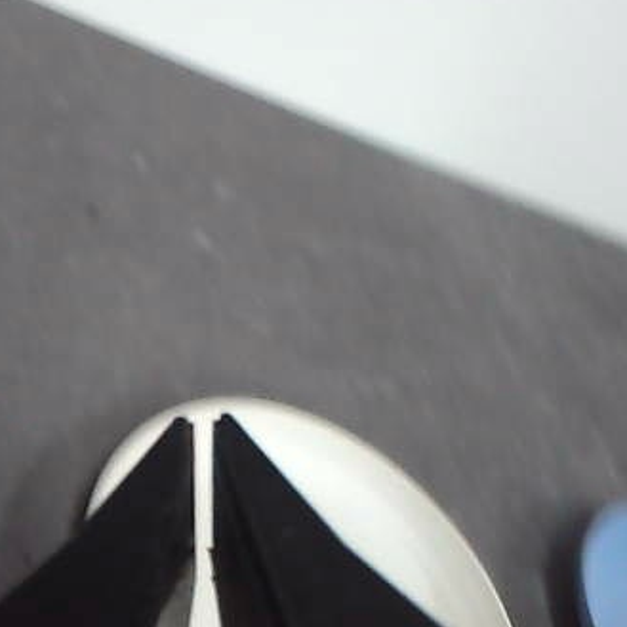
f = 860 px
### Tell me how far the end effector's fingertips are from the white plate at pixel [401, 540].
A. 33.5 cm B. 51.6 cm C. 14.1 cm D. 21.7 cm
A

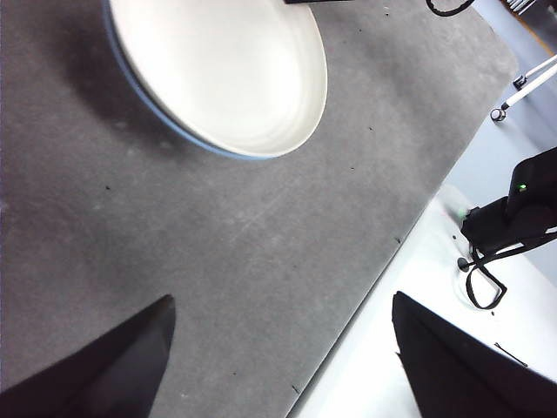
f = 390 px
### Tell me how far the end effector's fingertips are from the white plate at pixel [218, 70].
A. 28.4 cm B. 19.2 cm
A

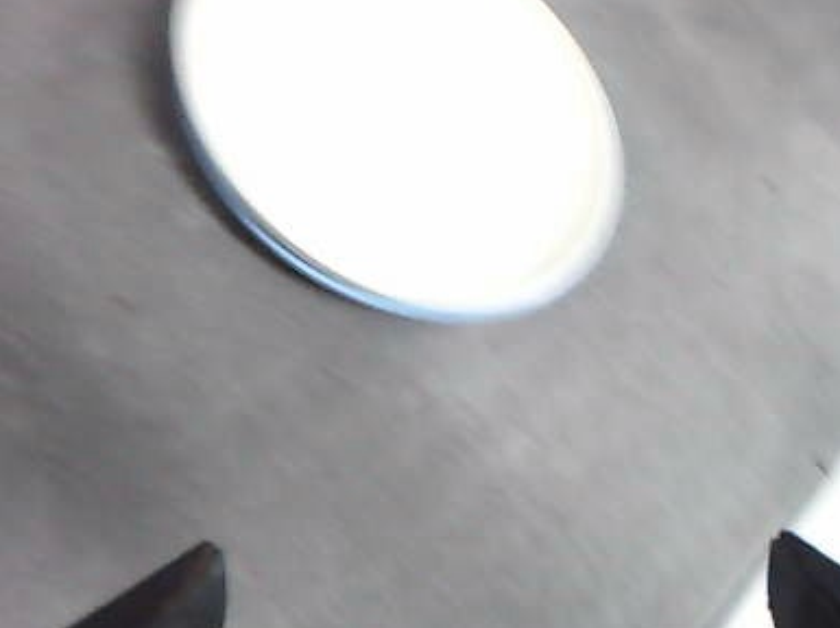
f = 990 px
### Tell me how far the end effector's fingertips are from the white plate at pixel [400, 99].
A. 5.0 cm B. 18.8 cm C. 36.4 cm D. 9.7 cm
C

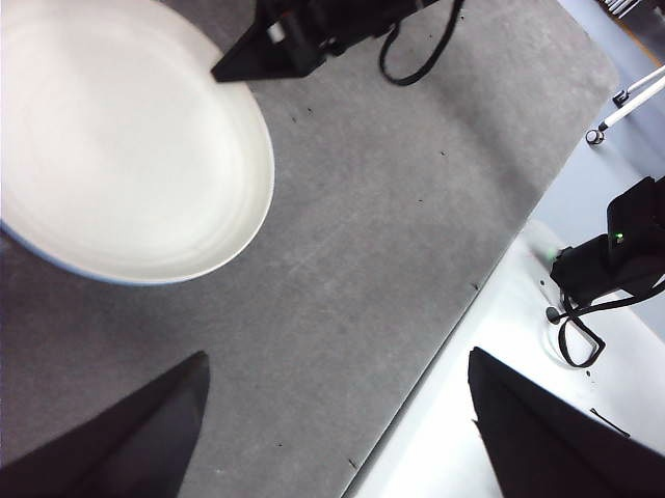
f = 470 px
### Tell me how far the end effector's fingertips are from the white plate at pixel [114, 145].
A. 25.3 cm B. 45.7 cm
A

